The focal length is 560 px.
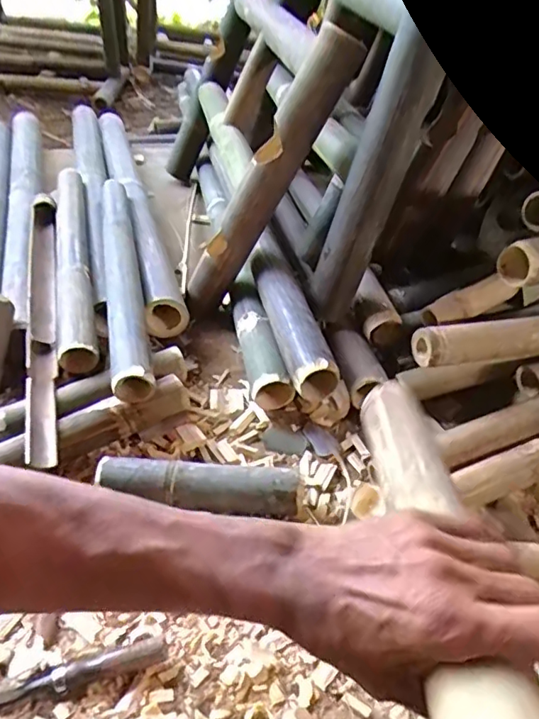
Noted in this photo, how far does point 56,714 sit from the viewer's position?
20.92 inches

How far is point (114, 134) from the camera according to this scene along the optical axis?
1566 millimetres

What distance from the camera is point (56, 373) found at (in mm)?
767

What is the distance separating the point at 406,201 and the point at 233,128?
36.5 cm

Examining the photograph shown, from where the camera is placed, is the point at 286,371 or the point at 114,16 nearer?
the point at 286,371

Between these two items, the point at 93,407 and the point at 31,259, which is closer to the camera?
the point at 93,407

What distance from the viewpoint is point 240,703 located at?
553 mm

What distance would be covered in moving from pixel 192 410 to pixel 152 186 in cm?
79.9

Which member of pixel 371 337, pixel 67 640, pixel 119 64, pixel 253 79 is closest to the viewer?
pixel 67 640

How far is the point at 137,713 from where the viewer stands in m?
0.534

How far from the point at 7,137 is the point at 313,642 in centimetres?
144.5

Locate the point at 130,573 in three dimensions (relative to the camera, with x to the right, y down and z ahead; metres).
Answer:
(-0.075, 0.115, 0.299)

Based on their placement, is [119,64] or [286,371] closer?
[286,371]

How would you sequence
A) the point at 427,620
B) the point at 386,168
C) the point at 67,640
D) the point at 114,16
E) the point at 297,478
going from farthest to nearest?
the point at 114,16, the point at 386,168, the point at 297,478, the point at 67,640, the point at 427,620

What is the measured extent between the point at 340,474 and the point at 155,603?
485 millimetres

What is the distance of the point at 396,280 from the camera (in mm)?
1124

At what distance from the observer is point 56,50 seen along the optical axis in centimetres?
228.5

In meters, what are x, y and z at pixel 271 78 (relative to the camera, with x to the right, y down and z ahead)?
(0.005, -0.530, 1.054)

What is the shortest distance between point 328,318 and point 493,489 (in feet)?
1.195

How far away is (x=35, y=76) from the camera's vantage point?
2279 millimetres

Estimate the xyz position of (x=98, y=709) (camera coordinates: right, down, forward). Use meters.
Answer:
(-0.164, 0.336, 0.537)

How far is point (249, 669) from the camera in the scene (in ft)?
1.892

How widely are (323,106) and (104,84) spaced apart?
200.5 centimetres
